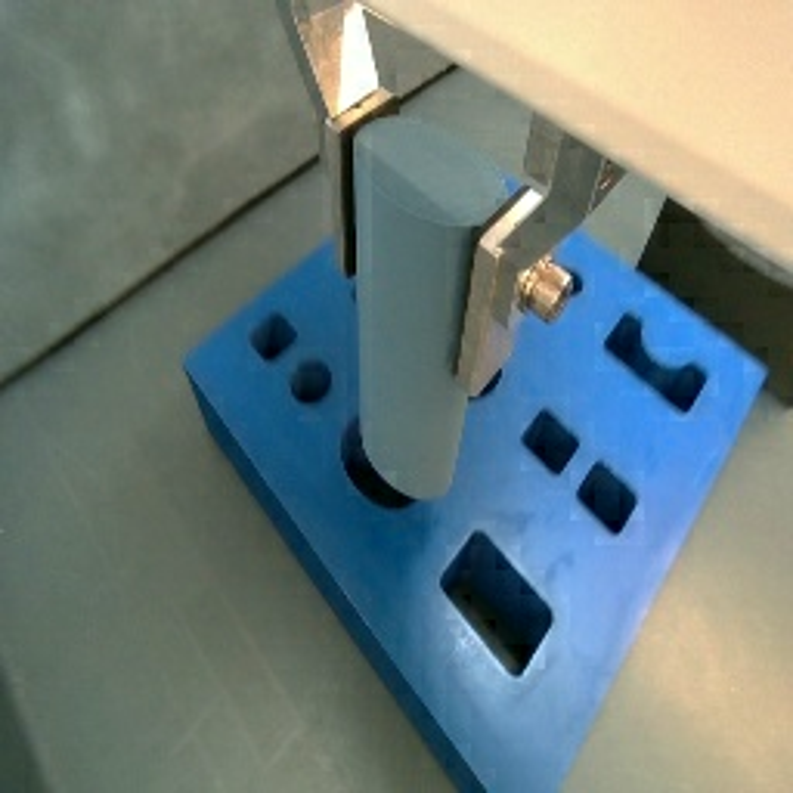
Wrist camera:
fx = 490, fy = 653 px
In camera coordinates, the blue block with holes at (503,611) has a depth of 24cm.
